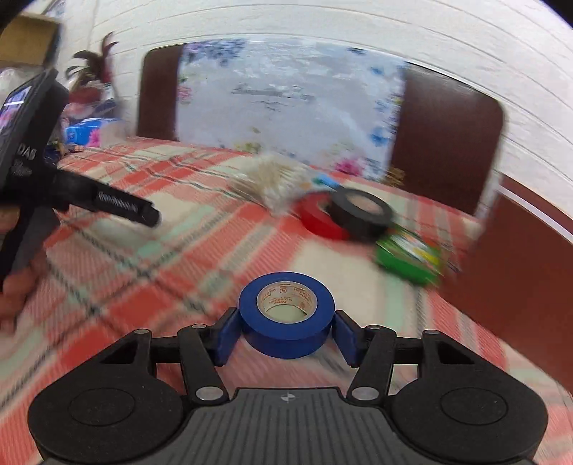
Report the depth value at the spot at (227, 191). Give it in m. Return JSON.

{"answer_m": 0.309}

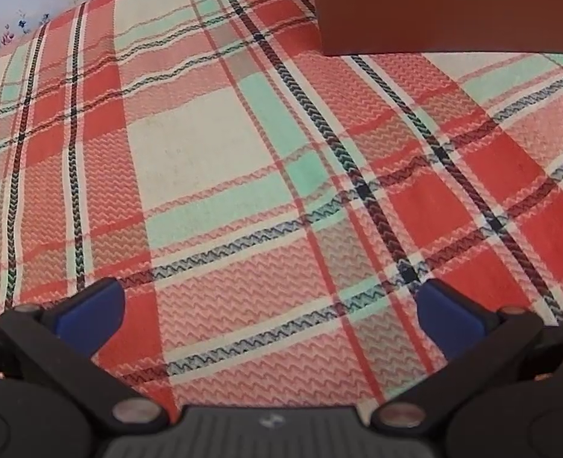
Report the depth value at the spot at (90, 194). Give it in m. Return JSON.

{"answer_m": 0.246}

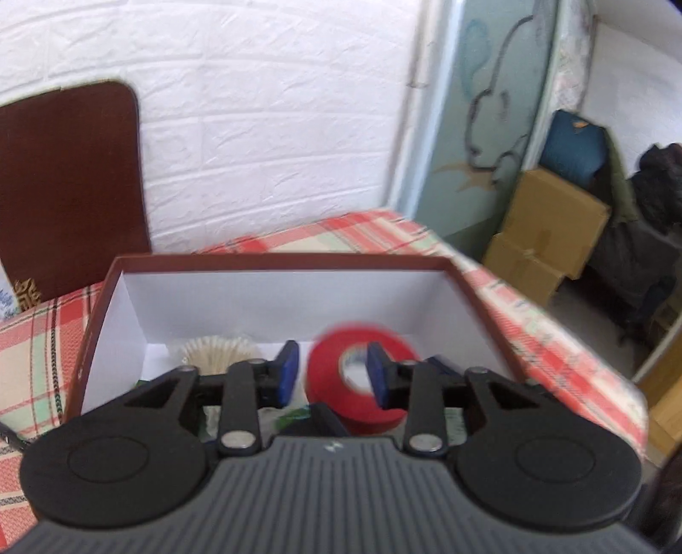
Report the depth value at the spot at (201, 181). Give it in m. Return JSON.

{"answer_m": 0.378}

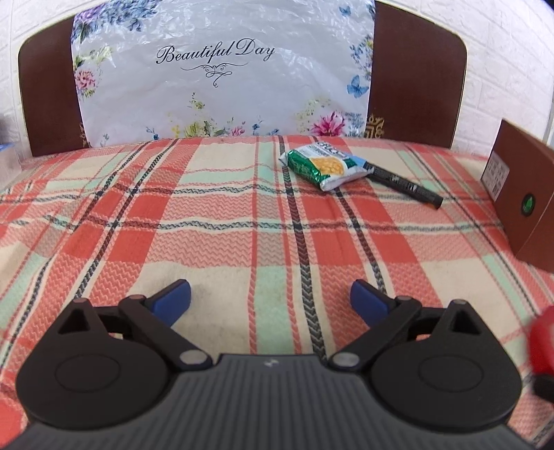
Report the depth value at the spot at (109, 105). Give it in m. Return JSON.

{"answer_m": 0.313}

